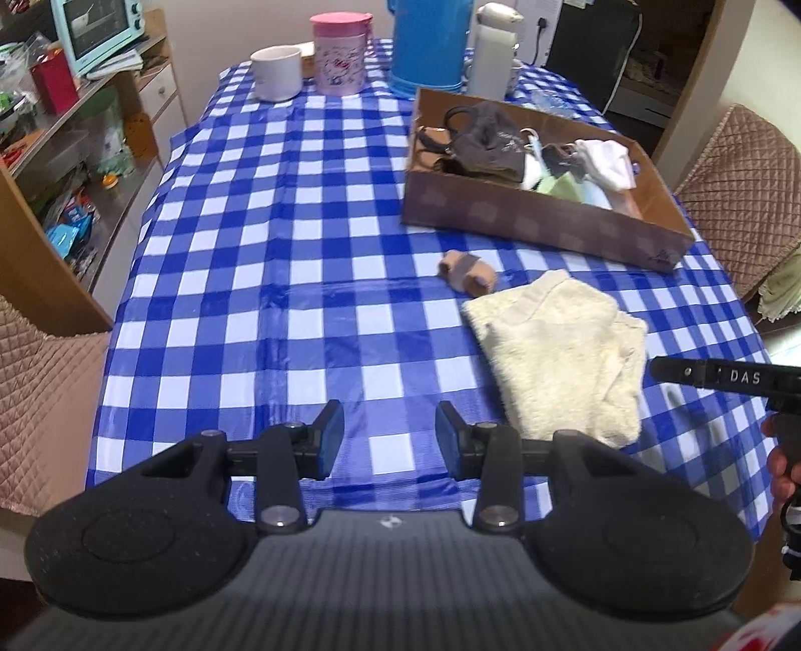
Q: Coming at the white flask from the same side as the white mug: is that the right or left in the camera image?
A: Left.
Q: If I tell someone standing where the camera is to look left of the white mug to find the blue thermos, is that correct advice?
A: No.
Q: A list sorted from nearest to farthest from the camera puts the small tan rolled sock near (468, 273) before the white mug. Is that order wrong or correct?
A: Correct.
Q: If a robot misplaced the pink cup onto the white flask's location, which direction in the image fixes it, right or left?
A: Left.
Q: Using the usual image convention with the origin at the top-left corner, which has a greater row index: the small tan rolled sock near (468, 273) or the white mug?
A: The small tan rolled sock.
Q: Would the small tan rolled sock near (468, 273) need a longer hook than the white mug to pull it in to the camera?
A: No.
